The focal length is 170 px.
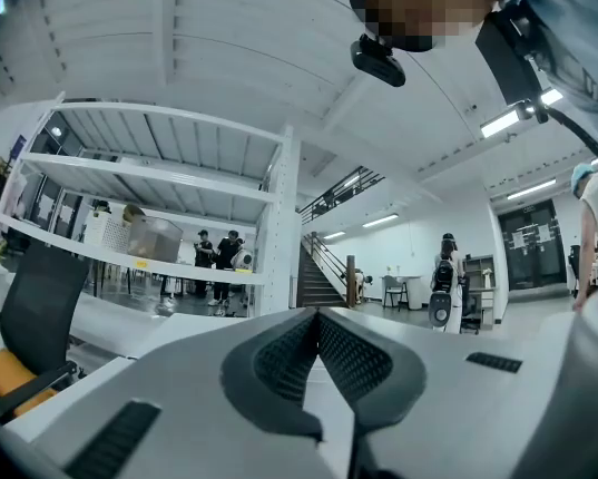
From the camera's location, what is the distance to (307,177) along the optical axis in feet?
16.28

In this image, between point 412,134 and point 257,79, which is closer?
point 257,79

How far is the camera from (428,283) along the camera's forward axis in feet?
9.96

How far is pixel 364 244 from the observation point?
474.6 cm

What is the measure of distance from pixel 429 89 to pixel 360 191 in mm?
3009

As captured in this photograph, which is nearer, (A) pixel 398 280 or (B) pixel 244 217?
(B) pixel 244 217

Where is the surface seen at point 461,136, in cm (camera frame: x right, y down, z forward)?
(231.3, -146.3, 151.4)

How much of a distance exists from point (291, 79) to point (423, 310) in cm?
437.6

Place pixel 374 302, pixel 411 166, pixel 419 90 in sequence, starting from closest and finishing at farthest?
pixel 419 90, pixel 411 166, pixel 374 302

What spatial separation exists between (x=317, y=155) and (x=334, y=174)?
0.81 meters

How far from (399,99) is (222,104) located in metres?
2.05

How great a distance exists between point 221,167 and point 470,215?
431.2 cm

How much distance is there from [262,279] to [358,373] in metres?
0.76

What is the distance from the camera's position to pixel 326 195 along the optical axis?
17.774 feet

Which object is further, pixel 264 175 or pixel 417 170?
pixel 417 170

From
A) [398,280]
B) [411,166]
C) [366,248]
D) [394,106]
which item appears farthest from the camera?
[366,248]

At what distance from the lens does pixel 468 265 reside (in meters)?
2.38

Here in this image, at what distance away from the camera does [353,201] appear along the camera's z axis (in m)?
4.13

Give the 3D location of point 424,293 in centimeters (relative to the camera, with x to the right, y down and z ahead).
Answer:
(273.1, 124.1, 305.0)

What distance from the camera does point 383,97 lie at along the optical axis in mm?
1367

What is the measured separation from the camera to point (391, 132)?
1.83 m

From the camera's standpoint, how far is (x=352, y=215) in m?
4.63

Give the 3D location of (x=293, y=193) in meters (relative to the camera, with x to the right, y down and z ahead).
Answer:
(-0.052, -0.402, 1.427)
